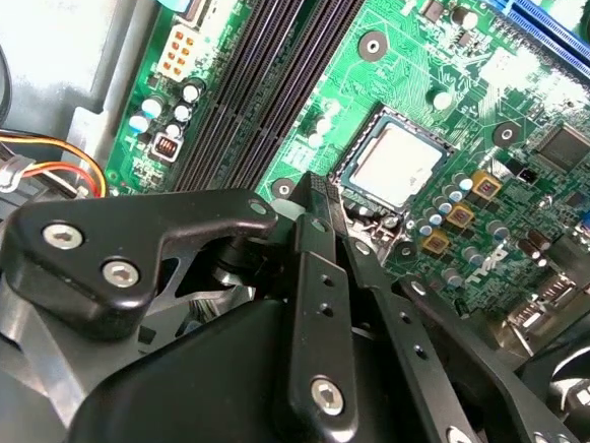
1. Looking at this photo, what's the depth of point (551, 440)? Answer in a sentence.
The distance from the camera to point (551, 440) is 0.082 metres.
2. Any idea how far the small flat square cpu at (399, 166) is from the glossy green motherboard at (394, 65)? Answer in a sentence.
The Euclidean distance from the small flat square cpu at (399, 166) to the glossy green motherboard at (394, 65) measures 0.043 metres.
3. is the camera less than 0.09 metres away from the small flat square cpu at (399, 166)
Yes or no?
No.
